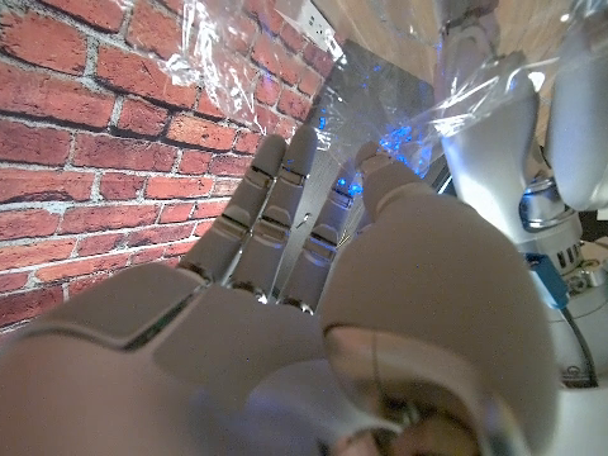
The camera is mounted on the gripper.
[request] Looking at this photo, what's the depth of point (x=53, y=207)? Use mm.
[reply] I'd estimate 511 mm.
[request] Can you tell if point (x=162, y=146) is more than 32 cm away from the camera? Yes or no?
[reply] Yes.
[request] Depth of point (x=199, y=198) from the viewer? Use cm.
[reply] Depth: 78.0 cm.
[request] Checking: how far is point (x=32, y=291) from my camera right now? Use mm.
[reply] Point (x=32, y=291) sits about 584 mm away.
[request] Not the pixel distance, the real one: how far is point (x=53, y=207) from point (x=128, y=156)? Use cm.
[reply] Approximately 14.5 cm.
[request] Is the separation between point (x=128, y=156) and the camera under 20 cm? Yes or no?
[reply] No.
